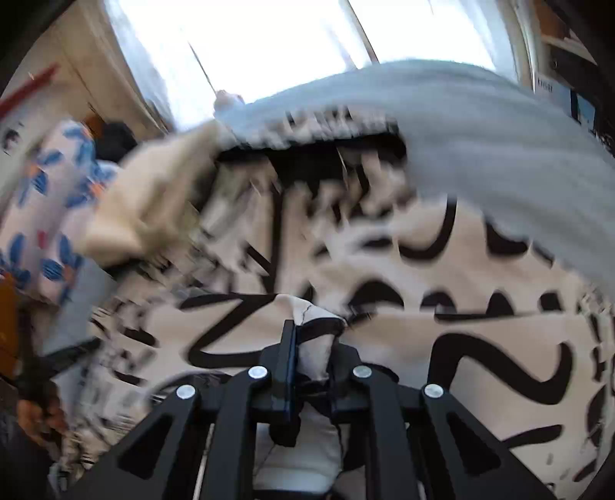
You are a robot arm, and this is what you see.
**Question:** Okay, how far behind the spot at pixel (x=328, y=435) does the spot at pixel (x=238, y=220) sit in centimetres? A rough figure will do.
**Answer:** 15 cm

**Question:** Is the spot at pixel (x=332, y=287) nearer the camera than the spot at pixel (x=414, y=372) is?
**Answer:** no

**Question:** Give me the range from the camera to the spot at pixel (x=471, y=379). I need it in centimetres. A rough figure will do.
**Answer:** 10 cm

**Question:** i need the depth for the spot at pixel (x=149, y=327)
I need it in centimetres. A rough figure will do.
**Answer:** 22 cm

